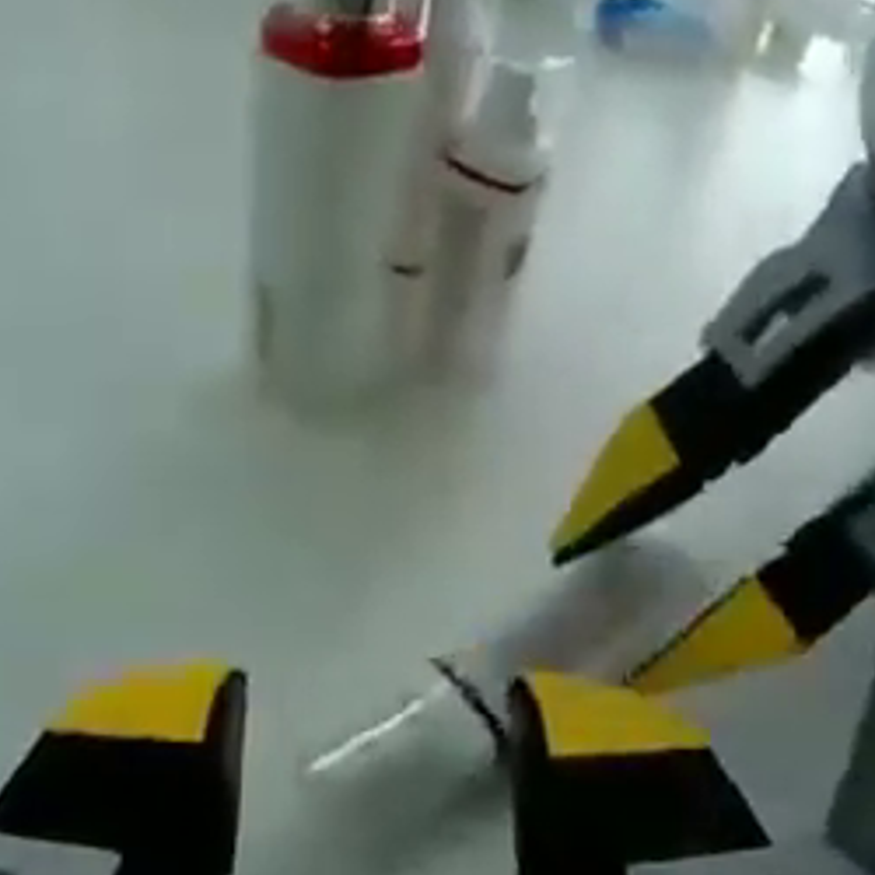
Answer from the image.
the smaller white bottle at pixel (491, 180) span across ... 3.3 cm
